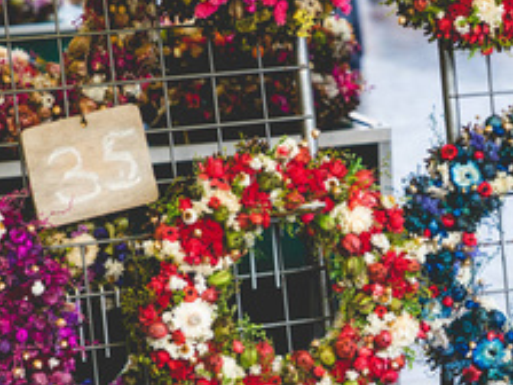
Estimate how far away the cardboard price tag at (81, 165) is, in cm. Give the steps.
Edges: (27, 180), (149, 150)
Real size: about 28.7 cm
Size in the image = sqrt((149 - 27)^2 + (180 - 150)^2) = 126 px
Focal length: about 1080 px
Distance = focal length * real size / size in the image = 1080 * 28.7 / 126 = 246.0 cm
